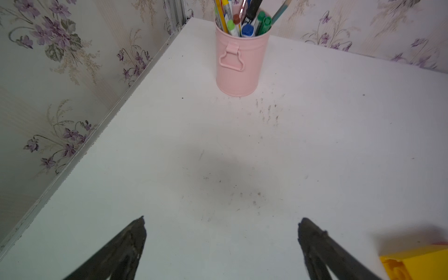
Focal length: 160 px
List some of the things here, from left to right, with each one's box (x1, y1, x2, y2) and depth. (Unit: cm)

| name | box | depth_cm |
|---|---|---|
| pink metal bucket | [215, 24, 270, 97] | 25.5 |
| green marker | [227, 20, 239, 37] | 22.4 |
| orange marker | [233, 14, 241, 35] | 21.9 |
| blue marker | [241, 24, 254, 38] | 22.4 |
| green marker | [254, 11, 266, 34] | 22.5 |
| green marker | [257, 16, 272, 35] | 22.2 |

